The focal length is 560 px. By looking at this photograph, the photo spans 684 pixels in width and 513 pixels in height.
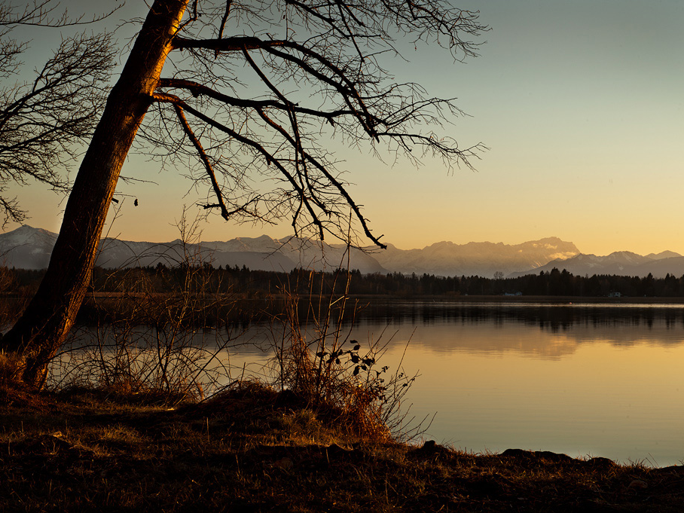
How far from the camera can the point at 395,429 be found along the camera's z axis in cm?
852

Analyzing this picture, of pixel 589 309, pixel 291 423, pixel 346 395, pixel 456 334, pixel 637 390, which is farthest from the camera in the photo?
pixel 589 309

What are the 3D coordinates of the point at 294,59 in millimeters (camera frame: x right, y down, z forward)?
(-581, -2431, 6858)

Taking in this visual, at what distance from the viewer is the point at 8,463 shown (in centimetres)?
378

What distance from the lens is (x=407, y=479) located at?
391 centimetres

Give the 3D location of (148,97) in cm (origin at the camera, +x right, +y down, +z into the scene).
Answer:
(-234, -191, 668)

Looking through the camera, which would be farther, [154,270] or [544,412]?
[544,412]

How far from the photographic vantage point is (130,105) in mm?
6641

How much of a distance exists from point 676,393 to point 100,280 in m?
15.4

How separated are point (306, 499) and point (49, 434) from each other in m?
2.21

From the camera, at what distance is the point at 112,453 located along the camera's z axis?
4122mm

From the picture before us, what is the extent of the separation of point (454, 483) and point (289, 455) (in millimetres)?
1233

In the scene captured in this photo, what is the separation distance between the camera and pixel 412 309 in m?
62.4

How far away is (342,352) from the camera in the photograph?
6.42 metres

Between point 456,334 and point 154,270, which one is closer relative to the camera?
point 154,270

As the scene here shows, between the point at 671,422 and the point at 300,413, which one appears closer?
the point at 300,413

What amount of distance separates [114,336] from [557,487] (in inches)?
245

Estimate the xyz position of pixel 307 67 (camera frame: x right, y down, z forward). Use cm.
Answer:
(-42, -232, 684)

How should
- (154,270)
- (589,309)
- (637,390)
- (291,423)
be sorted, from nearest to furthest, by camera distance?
(291,423), (154,270), (637,390), (589,309)

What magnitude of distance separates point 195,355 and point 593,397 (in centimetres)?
1112

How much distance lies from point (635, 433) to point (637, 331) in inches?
1083

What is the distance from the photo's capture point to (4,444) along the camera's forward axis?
409cm

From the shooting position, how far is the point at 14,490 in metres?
3.40
